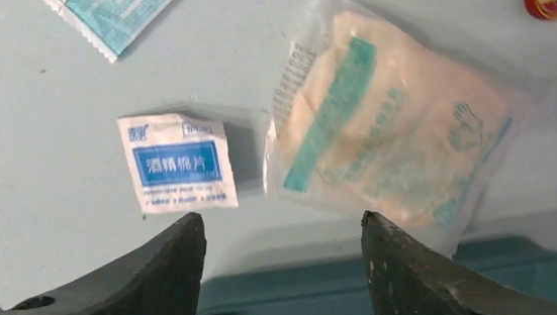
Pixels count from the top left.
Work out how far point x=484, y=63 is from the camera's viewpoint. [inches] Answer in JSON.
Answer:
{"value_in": 8.3}
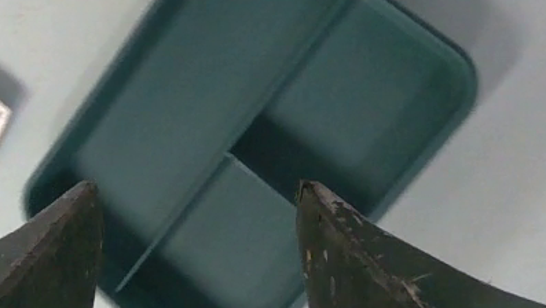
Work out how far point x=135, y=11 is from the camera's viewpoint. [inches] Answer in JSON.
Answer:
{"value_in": 13.0}
